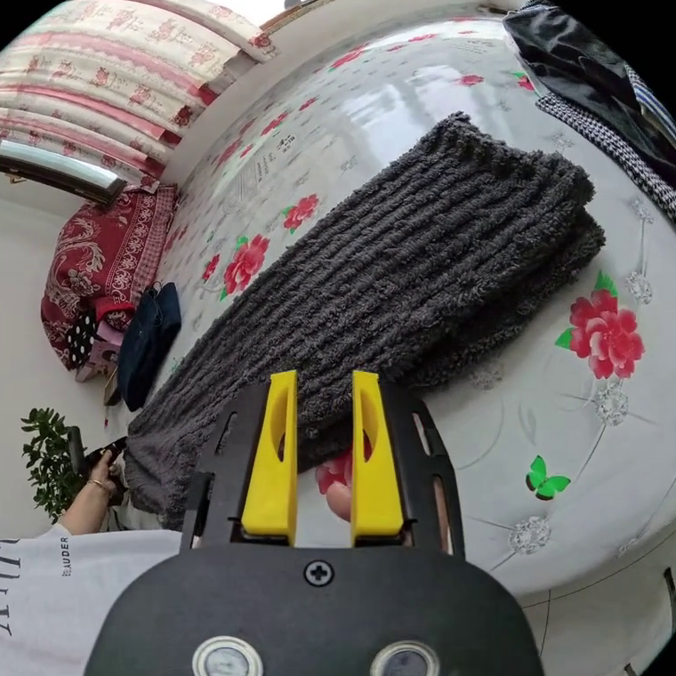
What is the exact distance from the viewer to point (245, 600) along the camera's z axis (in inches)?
1.16

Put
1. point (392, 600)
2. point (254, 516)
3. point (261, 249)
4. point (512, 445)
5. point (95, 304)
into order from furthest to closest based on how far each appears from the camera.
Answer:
point (95, 304) > point (261, 249) > point (512, 445) > point (254, 516) > point (392, 600)

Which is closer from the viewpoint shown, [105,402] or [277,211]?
[277,211]

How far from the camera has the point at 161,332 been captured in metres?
0.634

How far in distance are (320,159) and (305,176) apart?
0.052 m

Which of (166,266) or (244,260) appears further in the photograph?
(166,266)

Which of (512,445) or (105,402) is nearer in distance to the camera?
(512,445)

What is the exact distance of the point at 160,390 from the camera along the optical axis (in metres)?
0.479

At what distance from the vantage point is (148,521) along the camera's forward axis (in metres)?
0.491

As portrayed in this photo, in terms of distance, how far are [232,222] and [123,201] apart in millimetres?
1322

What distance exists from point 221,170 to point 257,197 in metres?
0.722

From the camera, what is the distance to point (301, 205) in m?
0.454

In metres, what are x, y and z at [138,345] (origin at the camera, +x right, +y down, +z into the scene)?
(-0.646, -0.002, 0.657)

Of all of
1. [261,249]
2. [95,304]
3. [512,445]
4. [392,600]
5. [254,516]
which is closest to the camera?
[392,600]

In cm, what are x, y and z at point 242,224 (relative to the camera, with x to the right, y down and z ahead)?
(-23.7, -30.1, 59.4)

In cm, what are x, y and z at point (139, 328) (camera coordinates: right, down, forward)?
(-67.2, -6.0, 69.2)

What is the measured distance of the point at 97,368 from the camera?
0.972 m

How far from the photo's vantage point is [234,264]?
53.7 centimetres

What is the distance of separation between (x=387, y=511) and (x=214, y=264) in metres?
0.699

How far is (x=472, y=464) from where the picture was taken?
185 millimetres

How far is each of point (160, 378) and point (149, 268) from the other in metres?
0.876

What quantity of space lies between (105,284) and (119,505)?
1.047m

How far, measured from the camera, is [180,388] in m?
0.423
